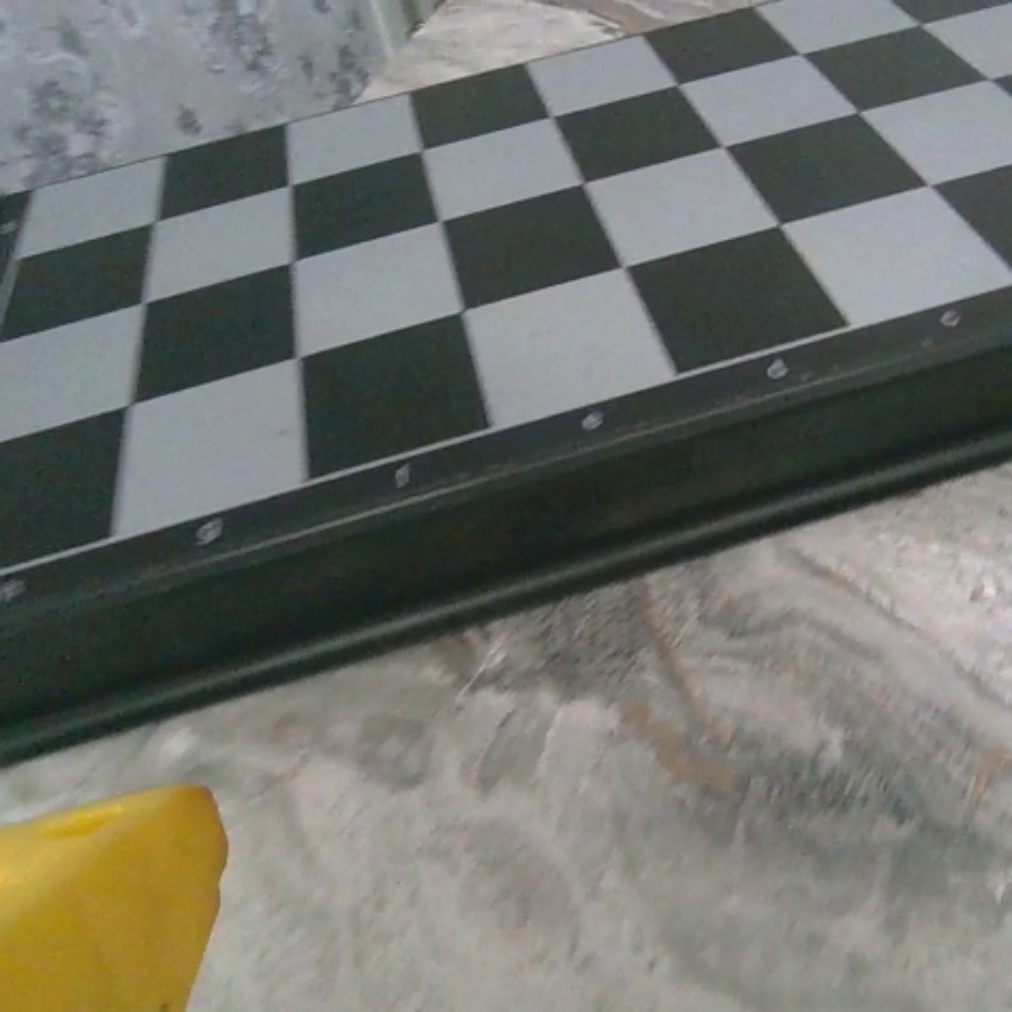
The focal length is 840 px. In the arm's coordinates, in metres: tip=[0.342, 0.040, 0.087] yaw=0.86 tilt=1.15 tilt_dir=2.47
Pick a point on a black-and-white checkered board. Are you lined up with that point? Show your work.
Black-and-white checkered board: pixel (244, 319)
Where the gripper would land if lowered vertically: (672, 969)
Error right in the image: about -0.099 m
Error up in the image: about 0.138 m
Image right, in the arm's axes = (cos(yaw), sin(yaw)) = (cos(0.86), sin(0.86)) = (0.652, 0.758)
Image up, in the arm's axes = (-sin(yaw), cos(yaw)) = (-0.758, 0.652)
Move = error right * image right + error up * image up = -0.099 * (0.652, 0.758) + 0.138 * (-0.758, 0.652) = (-0.169, 0.015) m
Goal = tip + move = (0.342, 0.040) + (-0.169, 0.015) = (0.173, 0.055) m
Length of the move = sqrt((-0.169)^2 + 0.015^2) = 0.170 m
Lined up (within 0.02 m)? 0.170 >= 0.02, so no
